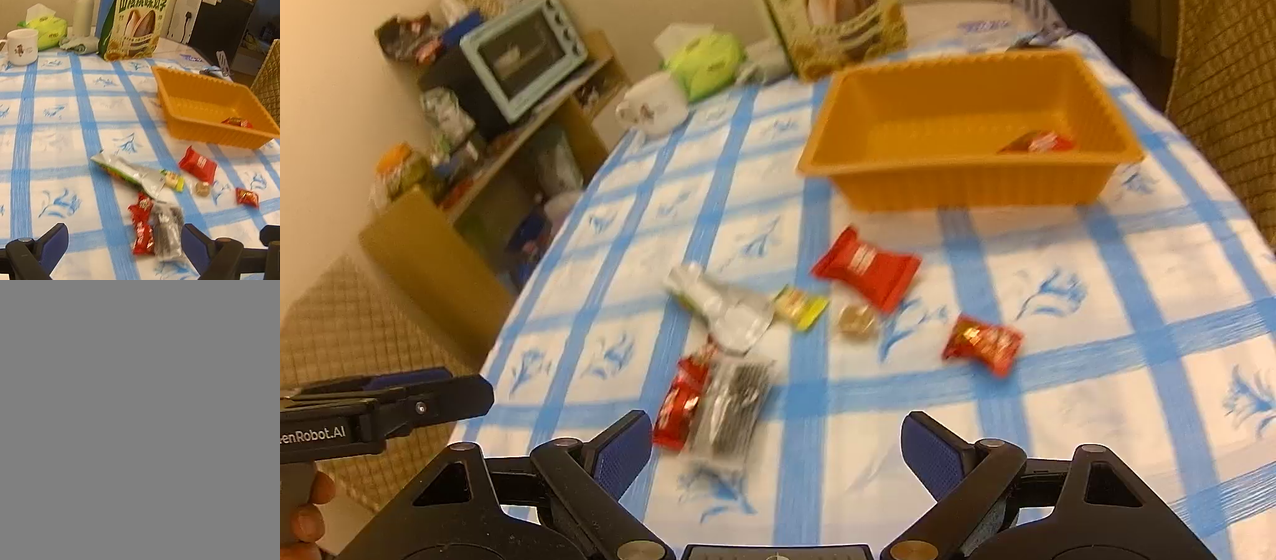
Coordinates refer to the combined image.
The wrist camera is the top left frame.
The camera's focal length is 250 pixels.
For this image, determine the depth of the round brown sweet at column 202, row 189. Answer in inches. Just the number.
14.8
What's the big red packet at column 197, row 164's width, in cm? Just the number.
3.9
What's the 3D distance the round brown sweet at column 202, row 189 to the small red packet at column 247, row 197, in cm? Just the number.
8.4
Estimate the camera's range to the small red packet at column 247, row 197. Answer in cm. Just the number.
37.3
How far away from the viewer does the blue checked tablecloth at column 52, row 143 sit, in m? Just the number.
0.400
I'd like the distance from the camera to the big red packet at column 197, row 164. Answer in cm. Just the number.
39.1
